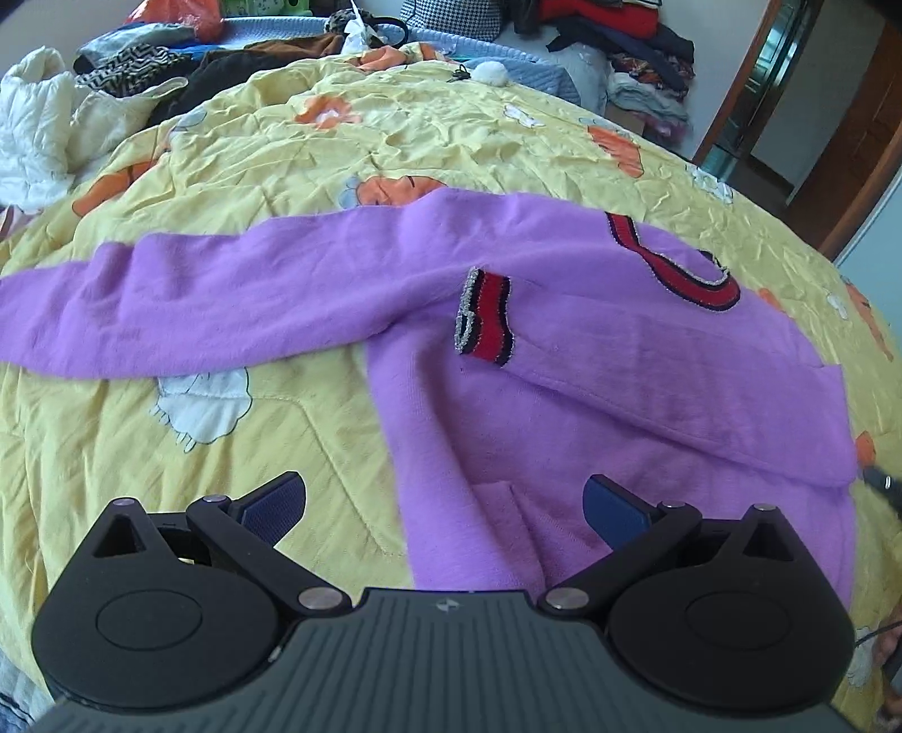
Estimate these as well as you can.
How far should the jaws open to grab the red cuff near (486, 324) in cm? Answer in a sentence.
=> I'd put it at 3.6 cm.
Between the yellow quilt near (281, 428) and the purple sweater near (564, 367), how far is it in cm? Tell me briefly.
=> Around 18.3 cm, point to point.
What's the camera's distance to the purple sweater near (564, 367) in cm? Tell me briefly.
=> Around 27.5 cm.
